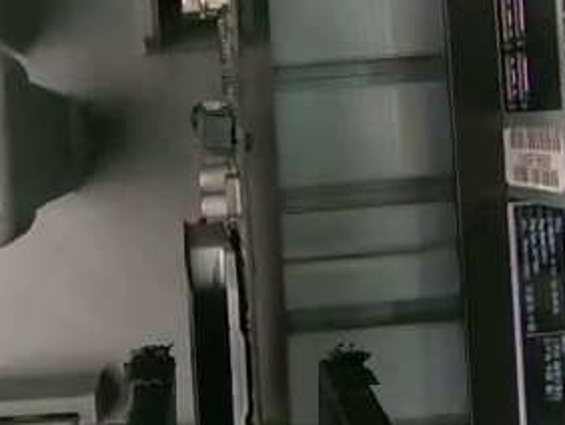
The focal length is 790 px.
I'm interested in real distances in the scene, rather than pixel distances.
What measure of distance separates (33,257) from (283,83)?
0.098 meters

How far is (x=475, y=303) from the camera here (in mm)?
255

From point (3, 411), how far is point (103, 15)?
0.405 ft

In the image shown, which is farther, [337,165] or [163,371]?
[337,165]

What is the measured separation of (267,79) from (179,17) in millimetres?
41

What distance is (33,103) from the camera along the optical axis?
13.8 cm

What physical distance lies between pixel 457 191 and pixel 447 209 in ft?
0.050

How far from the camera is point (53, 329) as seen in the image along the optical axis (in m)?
0.248

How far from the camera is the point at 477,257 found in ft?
0.830

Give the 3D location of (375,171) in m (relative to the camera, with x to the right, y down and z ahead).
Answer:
(0.030, -0.014, 0.261)

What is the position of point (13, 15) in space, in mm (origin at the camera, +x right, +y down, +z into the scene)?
(-77, -57, 217)

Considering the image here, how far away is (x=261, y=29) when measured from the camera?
250mm

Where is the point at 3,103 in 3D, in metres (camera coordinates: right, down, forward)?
(-0.039, -0.015, 0.107)

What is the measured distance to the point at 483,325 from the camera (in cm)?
25.6

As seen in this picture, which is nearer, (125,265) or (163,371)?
(163,371)

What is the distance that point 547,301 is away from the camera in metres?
0.254

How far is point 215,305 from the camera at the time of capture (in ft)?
0.584

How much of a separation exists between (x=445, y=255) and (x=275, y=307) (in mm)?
58

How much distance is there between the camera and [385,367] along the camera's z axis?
268 mm

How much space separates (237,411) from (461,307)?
0.362 feet
